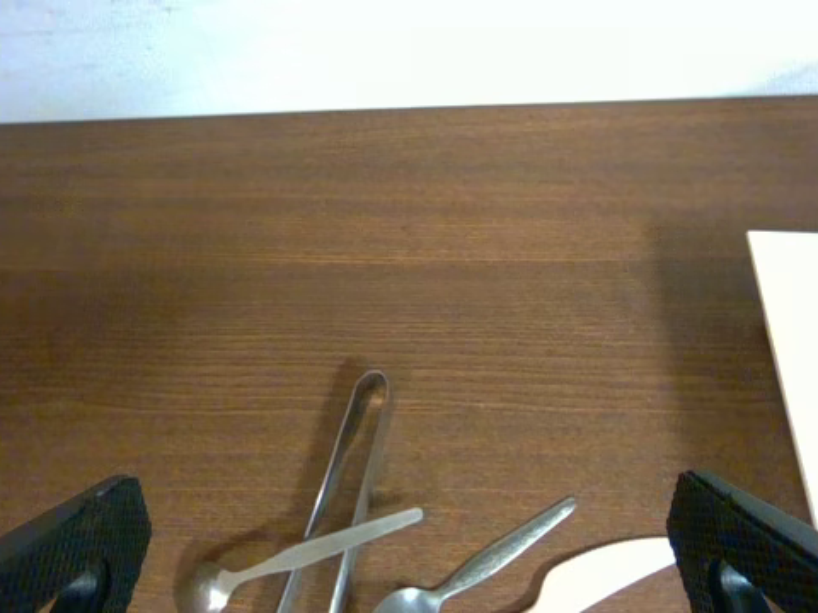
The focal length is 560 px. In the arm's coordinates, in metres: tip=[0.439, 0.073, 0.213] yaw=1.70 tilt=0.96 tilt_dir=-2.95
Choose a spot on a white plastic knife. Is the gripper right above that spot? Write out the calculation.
White plastic knife: at (607, 576)
Where the gripper would land: (442, 574)
Error right in the picture ~ 0.085 m
Error up in the picture ~ -0.001 m
Picture right, in the arm's axes = (cos(yaw), sin(yaw)) = (cos(1.70), sin(1.70)) = (-0.129, 0.992)
Picture up, in the arm's axes = (-sin(yaw), cos(yaw)) = (-0.992, -0.129)
Move = error right * picture right + error up * picture up = 0.085 * (-0.129, 0.992) + (-0.001) * (-0.992, -0.129) = (-0.010, 0.084) m
New position = tip + move = (0.439, 0.073) + (-0.010, 0.084) = (0.429, 0.157) m
Length of the move = sqrt((-0.010)**2 + 0.084**2) = 0.085 m
Lined up (within 0.02 m)? 0.085 >= 0.02, so no
